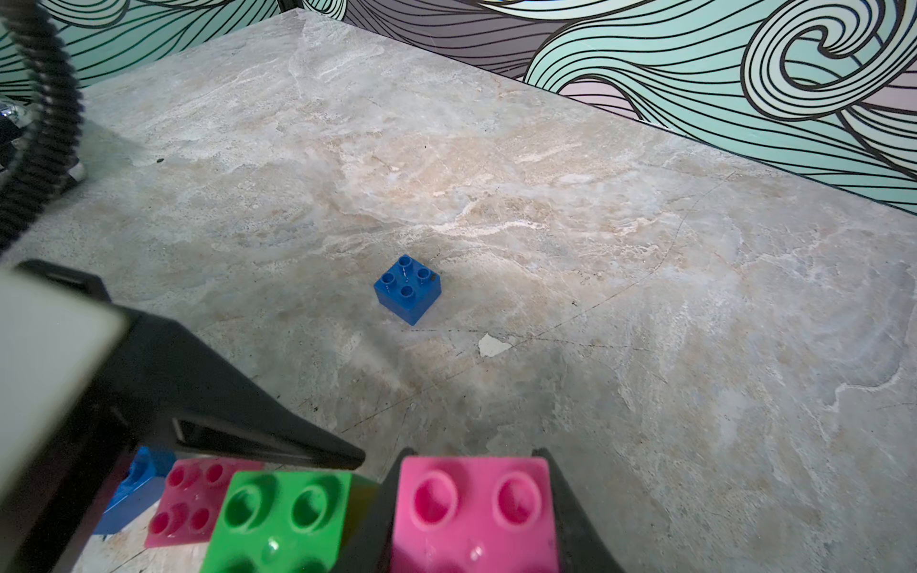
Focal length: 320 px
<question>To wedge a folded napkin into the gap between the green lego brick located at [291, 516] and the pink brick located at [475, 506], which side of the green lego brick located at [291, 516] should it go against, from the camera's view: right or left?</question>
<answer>right</answer>
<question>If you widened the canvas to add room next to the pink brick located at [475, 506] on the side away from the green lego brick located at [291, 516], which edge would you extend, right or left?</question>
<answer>right</answer>
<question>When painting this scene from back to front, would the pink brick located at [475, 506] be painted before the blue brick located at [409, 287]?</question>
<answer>no</answer>
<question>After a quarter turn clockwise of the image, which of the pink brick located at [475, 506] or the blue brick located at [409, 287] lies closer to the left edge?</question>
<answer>the pink brick</answer>
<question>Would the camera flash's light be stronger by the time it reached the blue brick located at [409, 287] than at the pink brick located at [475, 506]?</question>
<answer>no</answer>
